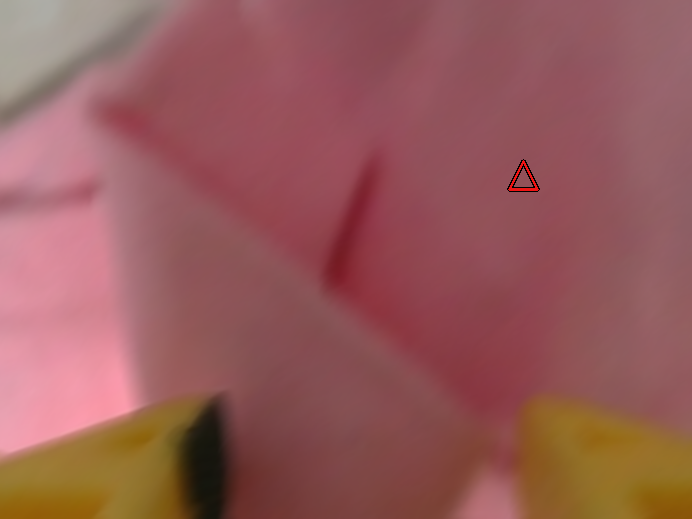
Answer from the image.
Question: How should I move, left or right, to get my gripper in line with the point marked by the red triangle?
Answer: right

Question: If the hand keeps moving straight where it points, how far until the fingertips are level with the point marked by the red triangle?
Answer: 41 millimetres

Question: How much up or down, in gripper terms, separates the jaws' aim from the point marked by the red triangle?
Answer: 14 millimetres up

